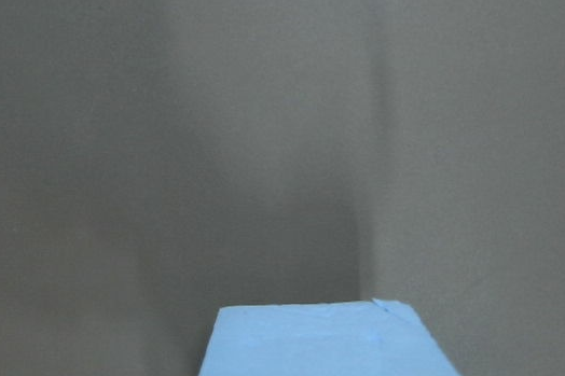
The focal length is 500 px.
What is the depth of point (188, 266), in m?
0.193
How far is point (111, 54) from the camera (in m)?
0.192
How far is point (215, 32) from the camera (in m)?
0.194
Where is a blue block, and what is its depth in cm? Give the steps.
Pixel: (341, 351)
Edge pixels: (207, 351), (441, 351)
Span in pixels = 441 - 207 = 234 px
Physical span: about 6.6 cm
Depth = focal length * physical span / span in pixels = 500 * 6.6 / 234 = 14.1 cm
